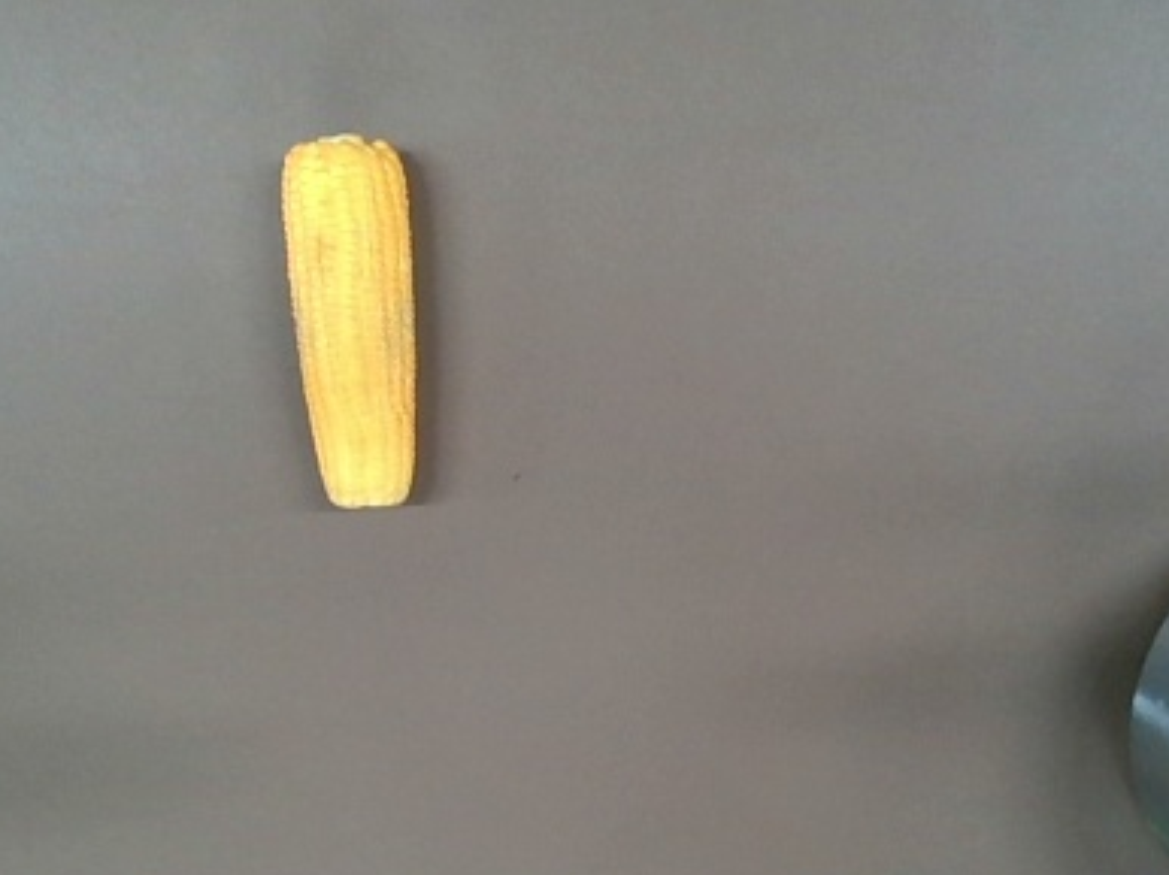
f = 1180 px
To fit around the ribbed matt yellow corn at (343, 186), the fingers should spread 5 cm.
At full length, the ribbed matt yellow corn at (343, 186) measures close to 15 cm.
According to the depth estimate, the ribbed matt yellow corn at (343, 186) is 47 cm from the camera.
